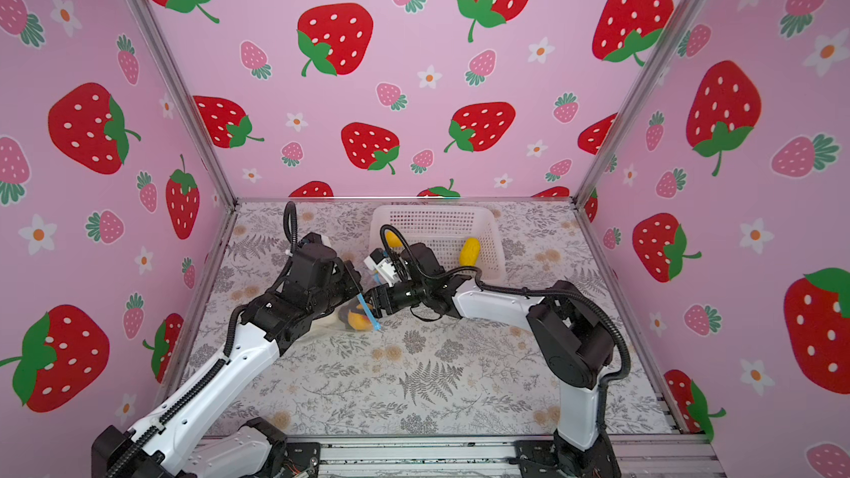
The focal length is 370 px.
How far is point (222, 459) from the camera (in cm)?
53.5
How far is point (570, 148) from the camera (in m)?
1.13
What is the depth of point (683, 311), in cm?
83.7
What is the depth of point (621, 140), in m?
1.06
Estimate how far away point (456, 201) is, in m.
1.25
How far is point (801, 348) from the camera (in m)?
0.60
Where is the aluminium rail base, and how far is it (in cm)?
(651, 475), 74.0 cm
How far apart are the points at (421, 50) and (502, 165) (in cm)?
46.0
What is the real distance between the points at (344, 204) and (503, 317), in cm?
75.5
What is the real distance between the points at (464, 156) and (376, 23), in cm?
46.7
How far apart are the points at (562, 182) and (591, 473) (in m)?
0.84
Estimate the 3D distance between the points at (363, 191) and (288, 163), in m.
0.26
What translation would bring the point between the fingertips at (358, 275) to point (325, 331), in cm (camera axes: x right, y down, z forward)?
-9.5, 15.8, 14.8
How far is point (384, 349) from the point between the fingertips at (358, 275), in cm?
24.7
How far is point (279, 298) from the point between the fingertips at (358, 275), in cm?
24.8
